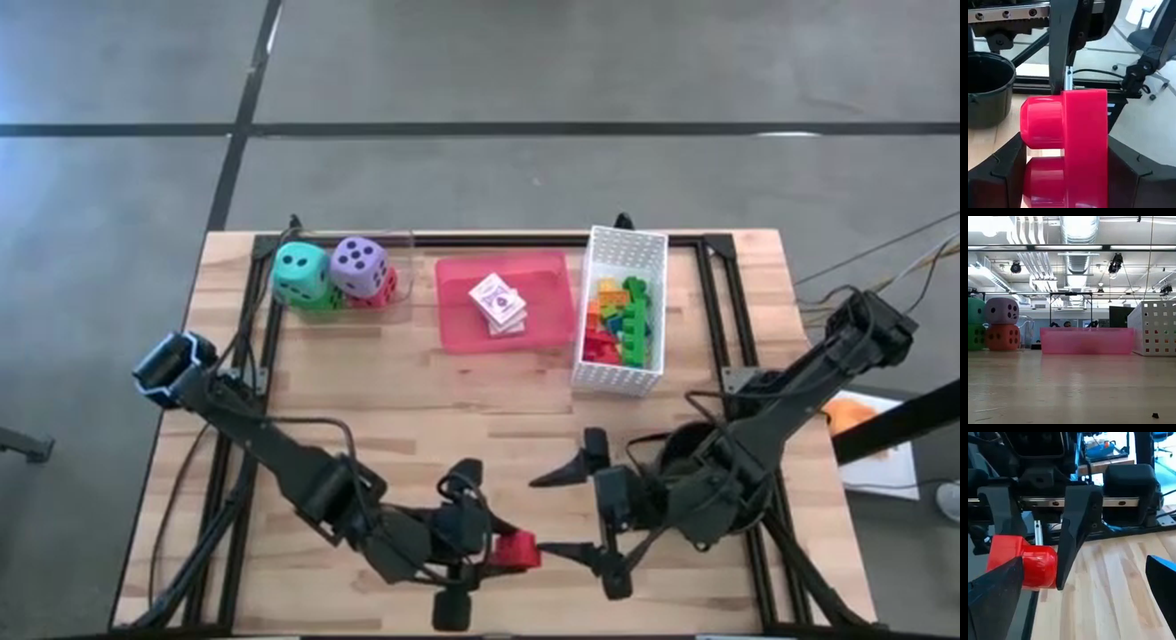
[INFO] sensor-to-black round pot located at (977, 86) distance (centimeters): 47
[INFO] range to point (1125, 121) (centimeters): 193
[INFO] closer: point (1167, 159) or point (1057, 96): point (1057, 96)
